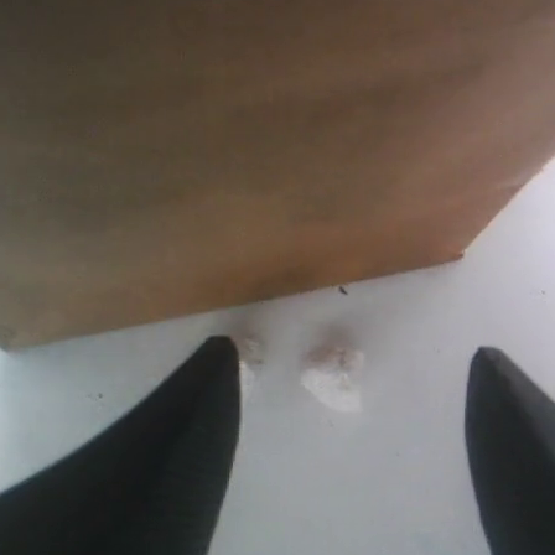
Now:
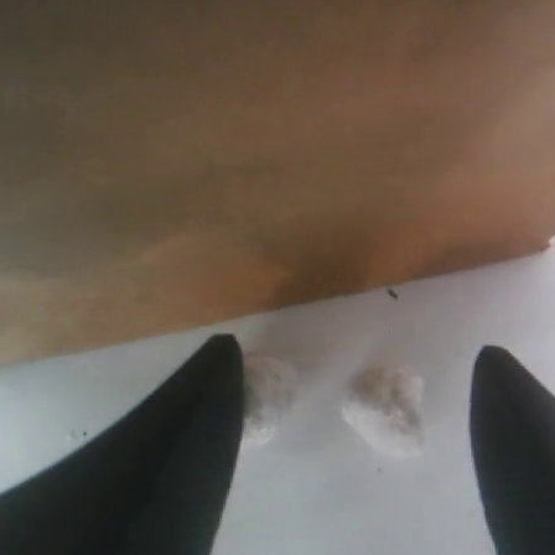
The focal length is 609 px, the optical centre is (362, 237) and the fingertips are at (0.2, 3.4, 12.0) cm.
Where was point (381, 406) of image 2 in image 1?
[331, 373]
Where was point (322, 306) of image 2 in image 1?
[287, 299]
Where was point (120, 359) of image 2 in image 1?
[131, 340]
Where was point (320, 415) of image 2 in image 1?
[284, 381]
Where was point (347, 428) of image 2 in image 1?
[305, 390]
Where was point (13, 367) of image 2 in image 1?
[45, 345]
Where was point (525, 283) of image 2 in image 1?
[445, 283]
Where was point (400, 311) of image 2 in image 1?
[348, 304]
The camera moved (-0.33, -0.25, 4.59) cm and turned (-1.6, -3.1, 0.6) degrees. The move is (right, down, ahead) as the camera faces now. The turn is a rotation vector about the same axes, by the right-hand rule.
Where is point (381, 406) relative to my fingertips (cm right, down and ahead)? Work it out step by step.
Match in image 1: (331, 373)
Lens distortion: small
Corrected for the turn = (331, 373) rotated by (1.6, 3.1, -0.6) degrees = (365, 355)
Shift in y = 355 - 406 = -51 px
Pixels from centre = 355 - 237 = 118 px
Depth = (focal length × move down - pixels from centre × move ahead) / shift = (609 × (-0.25) - 118 × 4.59) / (-51) = (-152.25 - 541.62) / (-51) = -693.87 / (-51) = 13.6 cm
Right of the camera = (x - centre x) × depth / focal length = (381 - 362) × 13.6 / 609 = 0.4 cm
Down from the camera = (y - centre y) × depth / focal length = (406 - 237) × 13.6 / 609 = 3.8 cm
Offset = (right, down, depth) - fingertips = (0.4, 3.8, 13.6) - (0.2, 3.4, 12.0) = (0.2, 0.4, 1.6) cm
Between the fingers? maybe
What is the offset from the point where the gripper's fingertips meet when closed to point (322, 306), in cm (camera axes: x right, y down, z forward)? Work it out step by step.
Match in image 1: (287, 299)
Lens distortion: small
Corrected for the turn = (287, 299) rotated by (1.6, 3.1, -0.6) degrees = (321, 282)
Shift in y = 282 - 306 = -24 px
Pixels from centre = 282 - 237 = 45 px
Depth = (focal length × move down - pixels from centre × move ahead) / shift = (609 × (-0.25) - 45 × 4.59) / (-24) = (-152.25 - 206.55) / (-24) = -358.8 / (-24) = 15.0 cm
Right of the camera = (x - centre x) × depth / focal length = (322 - 362) × 15.0 / 609 = -1.0 cm
Down from the camera = (y - centre y) × depth / focal length = (306 - 237) × 15.0 / 609 = 1.7 cm
Offset = (right, down, depth) - fingertips = (-1.0, 1.7, 15.0) - (0.2, 3.4, 12.0) = (-1.2, -1.7, 3.0) cm
Between the fingers? no
